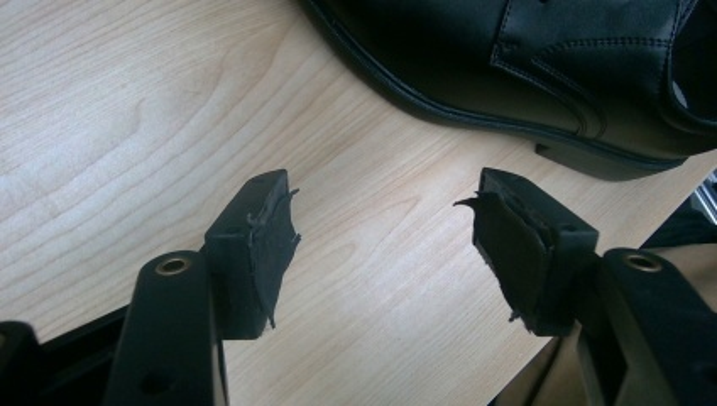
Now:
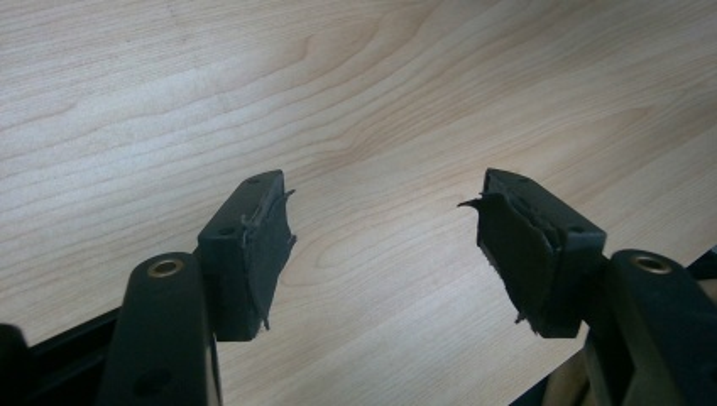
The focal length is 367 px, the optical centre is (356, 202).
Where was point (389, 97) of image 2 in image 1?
[250, 149]
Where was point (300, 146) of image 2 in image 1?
[151, 234]
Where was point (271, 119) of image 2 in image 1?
[111, 212]
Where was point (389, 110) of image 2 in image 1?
[252, 166]
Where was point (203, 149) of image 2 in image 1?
[36, 267]
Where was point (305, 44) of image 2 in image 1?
[136, 112]
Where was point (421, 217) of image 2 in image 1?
[309, 279]
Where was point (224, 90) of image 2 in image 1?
[47, 192]
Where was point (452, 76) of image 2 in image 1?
[324, 105]
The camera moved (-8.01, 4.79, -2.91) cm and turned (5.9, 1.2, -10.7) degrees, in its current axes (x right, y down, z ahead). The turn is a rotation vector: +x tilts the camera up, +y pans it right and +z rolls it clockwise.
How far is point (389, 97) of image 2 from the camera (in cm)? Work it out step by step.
Match in image 1: (250, 149)
Lens distortion: small
Without the rotation = (250, 149) rotated by (-5.9, -1.2, 10.7) degrees = (251, 167)
Shift in x = 251 − 389 = -138 px
Pixels from centre = 251 − 356 = -105 px
Depth = (focal length × move right − pixels from centre × move ahead) / shift = (367 × (-8.01) − (-105) × (-2.91)) / (-138) = (-2939.67 − 305.55) / (-138) = -3245.22 / (-138) = 23.5 cm
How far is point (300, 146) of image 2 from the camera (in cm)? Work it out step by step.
Match in image 1: (151, 234)
Lens distortion: small
Without the rotation = (151, 234) rotated by (-5.9, -1.2, 10.7) degrees = (133, 232)
Shift in x = 133 − 300 = -167 px
Pixels from centre = 133 − 356 = -223 px
Depth = (focal length × move right − pixels from centre × move ahead) / shift = (367 × (-8.01) − (-223) × (-2.91)) / (-167) = (-2939.67 − 648.93) / (-167) = -3588.6 / (-167) = 21.5 cm
